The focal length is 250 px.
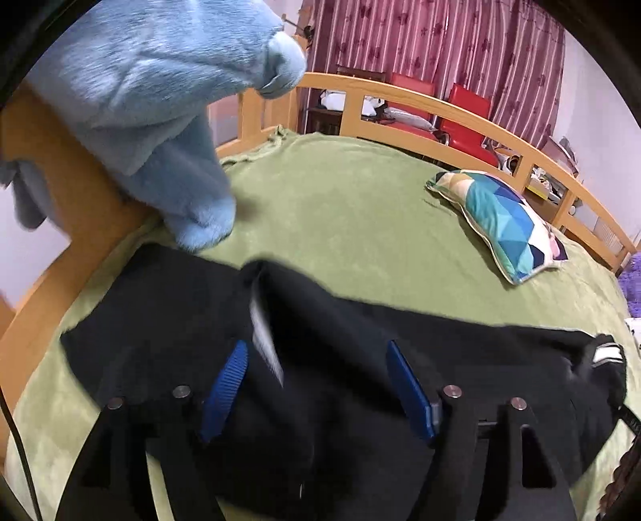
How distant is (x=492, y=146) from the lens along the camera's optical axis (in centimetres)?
136.5

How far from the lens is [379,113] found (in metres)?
1.365

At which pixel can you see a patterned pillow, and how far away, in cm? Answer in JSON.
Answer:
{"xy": [505, 225], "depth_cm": 37.2}

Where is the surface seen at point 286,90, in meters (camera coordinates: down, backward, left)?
(-0.212, -0.220, 0.036)

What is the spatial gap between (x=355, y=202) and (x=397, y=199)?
112 mm

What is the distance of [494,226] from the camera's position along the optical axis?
38.3 centimetres

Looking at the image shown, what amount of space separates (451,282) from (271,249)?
10.98 inches

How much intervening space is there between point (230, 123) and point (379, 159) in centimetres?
44.5

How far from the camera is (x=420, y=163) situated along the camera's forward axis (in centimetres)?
67.9

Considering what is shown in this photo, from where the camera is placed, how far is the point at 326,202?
46.5 centimetres

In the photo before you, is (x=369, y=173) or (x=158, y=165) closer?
(x=158, y=165)

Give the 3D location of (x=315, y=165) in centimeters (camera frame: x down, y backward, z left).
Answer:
(-29.3, -59.8, 0.4)

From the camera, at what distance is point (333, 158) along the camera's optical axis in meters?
0.634

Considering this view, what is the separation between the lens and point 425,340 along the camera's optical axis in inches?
10.00

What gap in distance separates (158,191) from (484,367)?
0.487 m

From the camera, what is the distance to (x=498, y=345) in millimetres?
246

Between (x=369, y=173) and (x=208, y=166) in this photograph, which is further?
(x=369, y=173)

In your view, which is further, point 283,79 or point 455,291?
point 455,291

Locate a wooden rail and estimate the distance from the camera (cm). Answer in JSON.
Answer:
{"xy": [461, 112], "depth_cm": 55.9}
